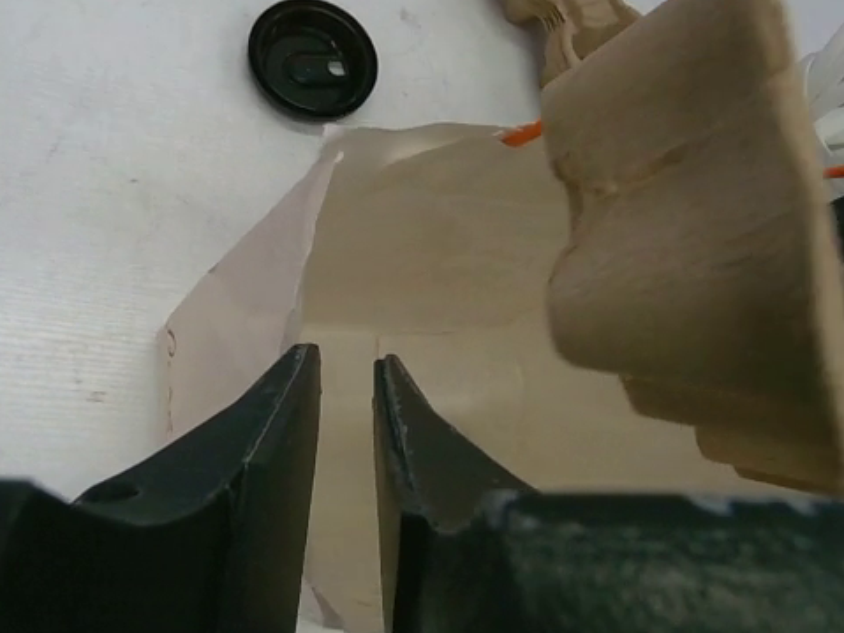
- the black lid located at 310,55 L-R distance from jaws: Left by 4 centimeters.
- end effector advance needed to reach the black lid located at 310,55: 35 centimeters.
